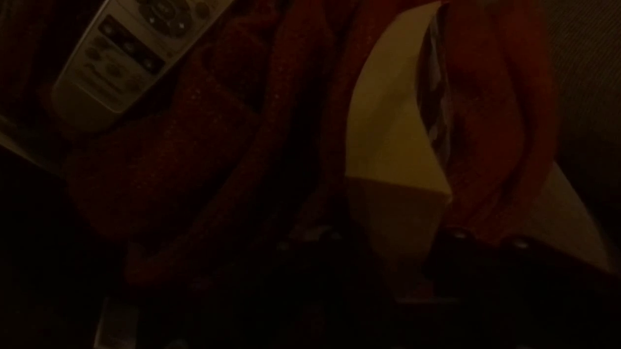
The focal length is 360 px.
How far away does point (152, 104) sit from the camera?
0.214 m

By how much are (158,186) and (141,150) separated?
2.4cm

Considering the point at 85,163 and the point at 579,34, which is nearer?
the point at 85,163

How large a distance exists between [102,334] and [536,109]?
2.447ft

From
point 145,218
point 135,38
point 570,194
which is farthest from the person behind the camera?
point 570,194

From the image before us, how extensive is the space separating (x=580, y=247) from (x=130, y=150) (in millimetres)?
513

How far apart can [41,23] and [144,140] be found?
8.0 centimetres

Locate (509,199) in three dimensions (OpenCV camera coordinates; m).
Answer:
(0.178, 0.022, 0.322)

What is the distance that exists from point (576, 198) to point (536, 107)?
211mm

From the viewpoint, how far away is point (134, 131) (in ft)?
0.702

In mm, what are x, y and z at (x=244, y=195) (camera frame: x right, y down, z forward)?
(-39, 13, 216)

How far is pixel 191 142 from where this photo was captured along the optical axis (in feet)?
0.669

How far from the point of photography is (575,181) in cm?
52.6

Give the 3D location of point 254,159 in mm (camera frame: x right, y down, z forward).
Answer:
(-33, -9, 210)

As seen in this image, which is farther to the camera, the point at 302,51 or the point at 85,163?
the point at 85,163

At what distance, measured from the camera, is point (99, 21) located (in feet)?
0.623

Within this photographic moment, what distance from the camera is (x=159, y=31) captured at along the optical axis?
19.9cm

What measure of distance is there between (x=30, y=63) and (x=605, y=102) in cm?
61.8

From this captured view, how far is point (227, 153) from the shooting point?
209mm

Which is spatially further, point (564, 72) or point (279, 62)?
point (564, 72)

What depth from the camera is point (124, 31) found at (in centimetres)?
19.4

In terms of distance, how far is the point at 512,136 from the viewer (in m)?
0.318

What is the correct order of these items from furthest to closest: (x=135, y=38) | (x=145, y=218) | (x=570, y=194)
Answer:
1. (x=570, y=194)
2. (x=145, y=218)
3. (x=135, y=38)
